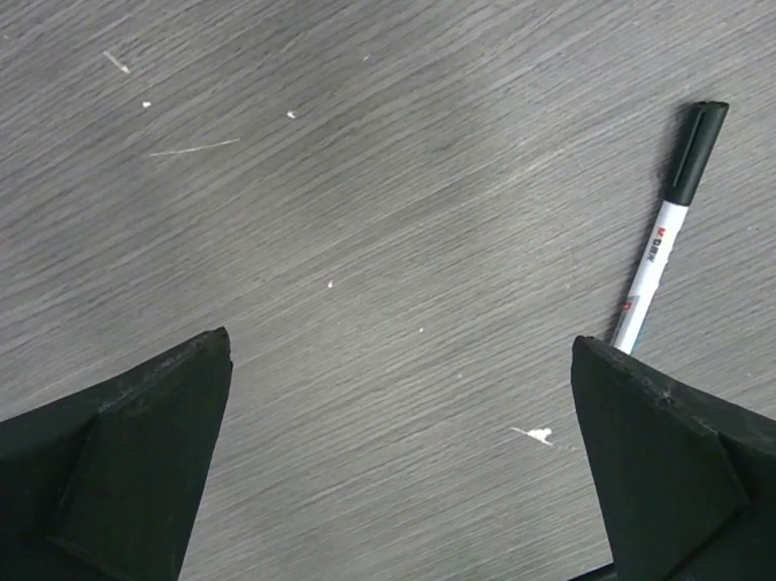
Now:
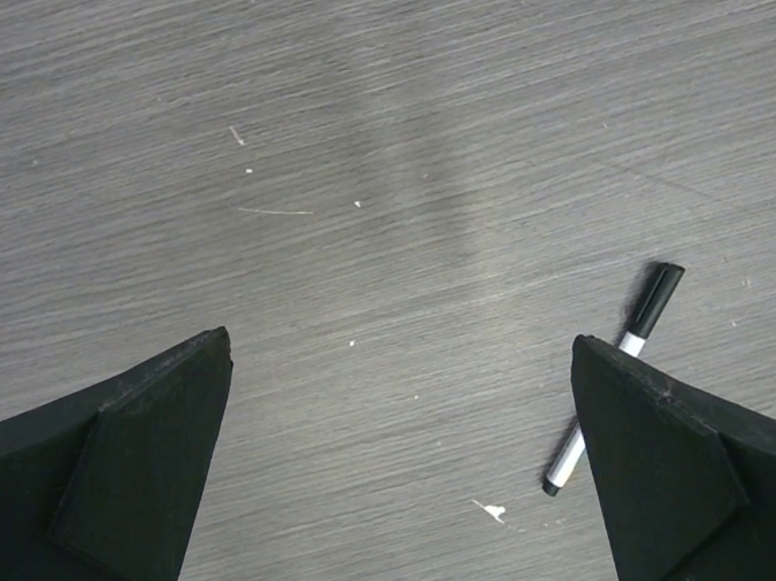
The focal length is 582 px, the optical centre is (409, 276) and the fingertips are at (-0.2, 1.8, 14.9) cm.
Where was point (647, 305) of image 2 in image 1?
[684, 164]
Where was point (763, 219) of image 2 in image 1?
out of view
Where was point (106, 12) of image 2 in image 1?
out of view
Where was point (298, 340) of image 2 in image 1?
[267, 294]
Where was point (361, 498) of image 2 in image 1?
[387, 449]
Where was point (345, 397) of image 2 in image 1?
[339, 347]
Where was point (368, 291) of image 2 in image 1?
[333, 220]
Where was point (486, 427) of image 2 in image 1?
[511, 347]
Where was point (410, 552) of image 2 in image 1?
[454, 493]
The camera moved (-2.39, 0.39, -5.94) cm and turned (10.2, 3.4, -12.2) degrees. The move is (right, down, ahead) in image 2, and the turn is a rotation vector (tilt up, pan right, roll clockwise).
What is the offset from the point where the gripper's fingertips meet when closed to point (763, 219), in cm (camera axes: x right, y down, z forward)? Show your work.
Same point in image 1: out of view, so can't triangulate
Estimated depth ≈ 29.8 cm
Right of the camera ≈ 18.3 cm
Down from the camera ≈ -2.9 cm
Offset = (right, down, depth) − fingertips = (18.3, -2.9, 29.8) − (-0.2, 1.8, 14.9) = (18.5, -4.7, 14.9) cm
Would closing now pinch that exact spot? no
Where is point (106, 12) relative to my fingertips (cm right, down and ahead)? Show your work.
Same point in image 1: out of view, so can't triangulate
Estimated depth ≈ 27.2 cm
Right of the camera ≈ -14.3 cm
Down from the camera ≈ -12.5 cm
Offset = (right, down, depth) − fingertips = (-14.3, -12.5, 27.2) − (-0.2, 1.8, 14.9) = (-14.1, -14.3, 12.3) cm
Would closing now pinch that exact spot? no
